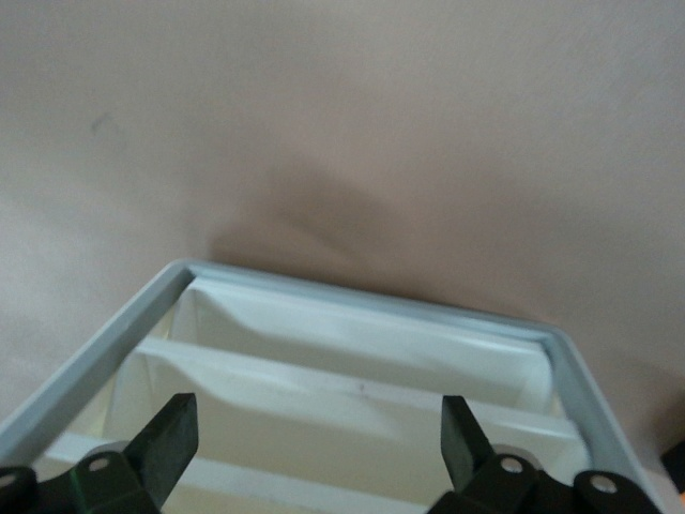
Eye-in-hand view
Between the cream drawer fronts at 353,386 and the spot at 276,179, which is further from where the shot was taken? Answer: The spot at 276,179 is the farther one.
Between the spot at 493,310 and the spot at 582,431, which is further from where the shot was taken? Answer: The spot at 493,310 is the farther one.
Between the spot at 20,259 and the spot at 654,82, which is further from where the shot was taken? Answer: The spot at 20,259 is the farther one.
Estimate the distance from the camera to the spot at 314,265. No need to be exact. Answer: It's about 301 millimetres away.
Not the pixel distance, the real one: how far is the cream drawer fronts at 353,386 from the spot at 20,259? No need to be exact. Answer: 307 millimetres or so.
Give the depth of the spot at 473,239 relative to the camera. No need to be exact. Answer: Looks like 272 millimetres.
